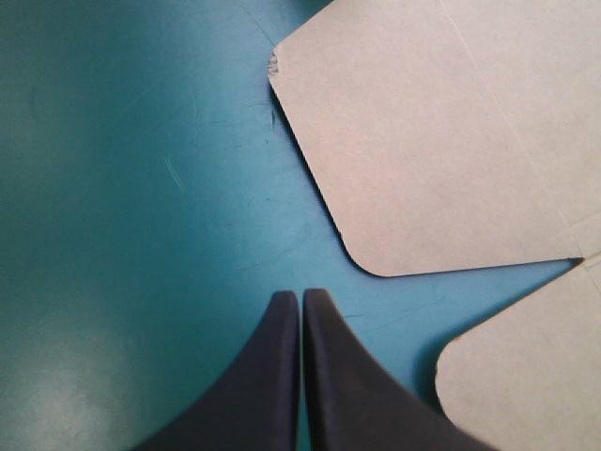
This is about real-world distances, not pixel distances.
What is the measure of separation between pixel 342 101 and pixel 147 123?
0.095 meters

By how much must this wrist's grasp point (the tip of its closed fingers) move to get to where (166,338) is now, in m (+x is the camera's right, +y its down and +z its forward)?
(-0.057, 0.026, 0.077)

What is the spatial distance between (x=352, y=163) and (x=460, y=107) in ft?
0.203

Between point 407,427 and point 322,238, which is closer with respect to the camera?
point 407,427

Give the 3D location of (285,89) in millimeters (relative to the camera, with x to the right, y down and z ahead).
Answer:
(-5, -56, 230)

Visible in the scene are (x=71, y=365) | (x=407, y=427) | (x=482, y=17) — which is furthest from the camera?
(x=482, y=17)

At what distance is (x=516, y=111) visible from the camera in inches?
9.08

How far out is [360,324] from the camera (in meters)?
0.202

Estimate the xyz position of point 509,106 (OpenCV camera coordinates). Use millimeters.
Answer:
(105, -47, 231)

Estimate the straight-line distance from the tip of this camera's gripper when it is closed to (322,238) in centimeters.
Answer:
9.3

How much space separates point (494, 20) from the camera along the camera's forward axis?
0.801 ft

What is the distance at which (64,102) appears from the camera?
224 mm

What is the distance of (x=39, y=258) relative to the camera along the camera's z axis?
0.204 m

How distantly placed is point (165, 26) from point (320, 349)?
0.203 metres

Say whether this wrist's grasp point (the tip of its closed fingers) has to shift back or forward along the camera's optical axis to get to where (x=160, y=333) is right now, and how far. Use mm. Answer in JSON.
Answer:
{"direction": "forward", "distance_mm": 78}

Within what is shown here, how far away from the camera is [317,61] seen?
23.6 centimetres

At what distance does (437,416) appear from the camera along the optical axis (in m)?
0.066

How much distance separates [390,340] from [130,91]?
0.168 m

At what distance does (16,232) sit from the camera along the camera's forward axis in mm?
207

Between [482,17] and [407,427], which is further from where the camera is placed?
[482,17]

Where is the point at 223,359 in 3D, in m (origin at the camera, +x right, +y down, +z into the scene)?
(-0.031, 0.066, 0.196)

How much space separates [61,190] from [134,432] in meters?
0.109

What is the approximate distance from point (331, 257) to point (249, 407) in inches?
5.61

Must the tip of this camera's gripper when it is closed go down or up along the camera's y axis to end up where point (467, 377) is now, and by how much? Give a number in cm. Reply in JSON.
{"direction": "down", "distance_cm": 4.2}

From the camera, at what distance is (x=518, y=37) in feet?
0.793

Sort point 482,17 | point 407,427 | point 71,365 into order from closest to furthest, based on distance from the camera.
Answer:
1. point 407,427
2. point 71,365
3. point 482,17
